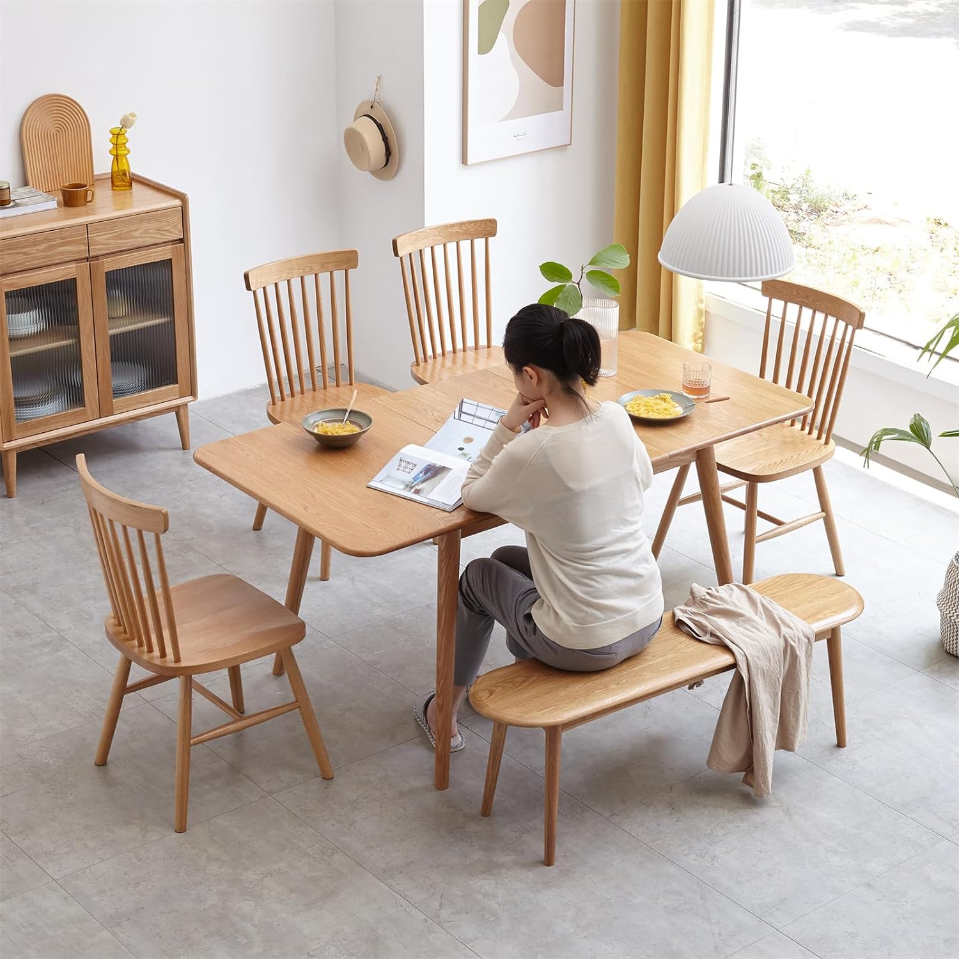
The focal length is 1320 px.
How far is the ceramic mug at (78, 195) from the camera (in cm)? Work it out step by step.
Endpoints: (61, 193), (93, 193)
Physical size ≈ 11.1 cm
Size in pixels = 93 - 61 = 32 px
Depth = focal length · physical size / size in pixels = 1320 · 11.1 / 32 = 457.9 cm
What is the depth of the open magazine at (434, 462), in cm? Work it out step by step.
Endpoints: (467, 399), (417, 502)
Physical size ≈ 28.4 cm
Size in pixels = √((467 - 417)² + (502 - 399)²) = 114 px
Depth = focal length · physical size / size in pixels = 1320 · 28.4 / 114 = 328.8 cm
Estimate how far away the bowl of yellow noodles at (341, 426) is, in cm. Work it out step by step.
Endpoints: (301, 425), (371, 425)
Physical size ≈ 18.2 cm
Size in pixels = 371 - 301 = 70 px
Depth = focal length · physical size / size in pixels = 1320 · 18.2 / 70 = 343.2 cm
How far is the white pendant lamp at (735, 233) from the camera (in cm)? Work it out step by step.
Endpoints: (658, 252), (794, 252)
Physical size ≈ 34.4 cm
Size in pixels = 794 - 658 = 136 px
Depth = focal length · physical size / size in pixels = 1320 · 34.4 / 136 = 333.9 cm
